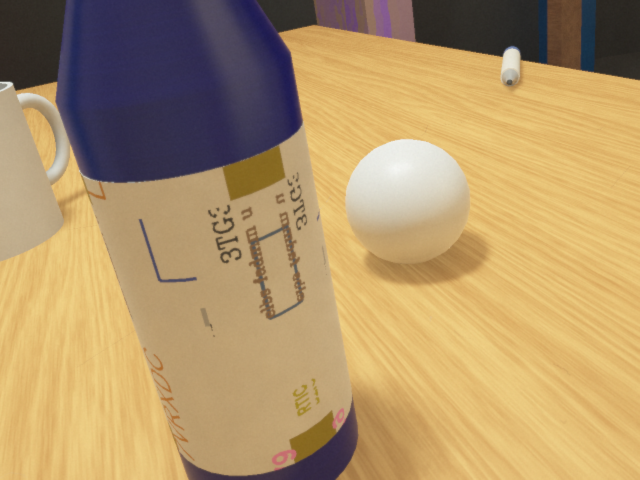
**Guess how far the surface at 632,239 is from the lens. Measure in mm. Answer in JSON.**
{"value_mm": 279}

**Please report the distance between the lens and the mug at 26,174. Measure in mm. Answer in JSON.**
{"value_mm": 381}

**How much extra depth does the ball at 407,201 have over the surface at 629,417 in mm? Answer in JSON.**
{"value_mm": 71}

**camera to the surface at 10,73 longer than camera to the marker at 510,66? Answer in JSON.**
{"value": true}

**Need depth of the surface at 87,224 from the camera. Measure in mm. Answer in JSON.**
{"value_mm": 410}

